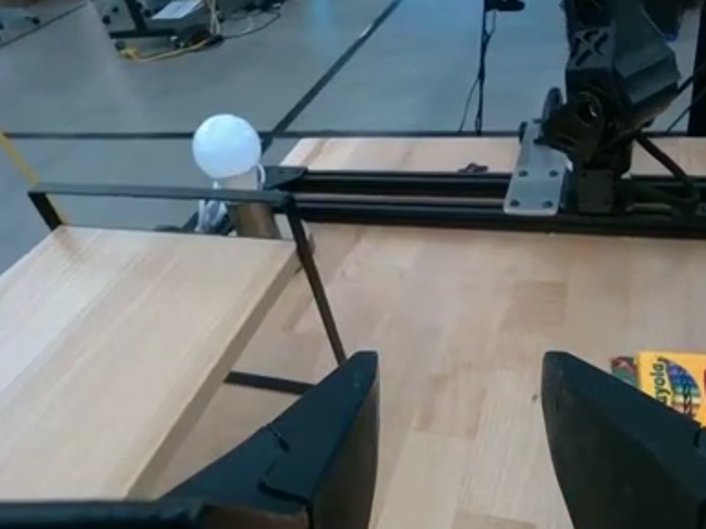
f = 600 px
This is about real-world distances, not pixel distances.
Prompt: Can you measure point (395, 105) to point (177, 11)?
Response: roughly 7.3 feet

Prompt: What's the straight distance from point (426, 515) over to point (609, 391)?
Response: roughly 1.0 feet

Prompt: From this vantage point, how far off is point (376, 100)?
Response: roughly 9.6 feet

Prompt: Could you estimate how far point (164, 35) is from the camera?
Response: roughly 14.3 feet

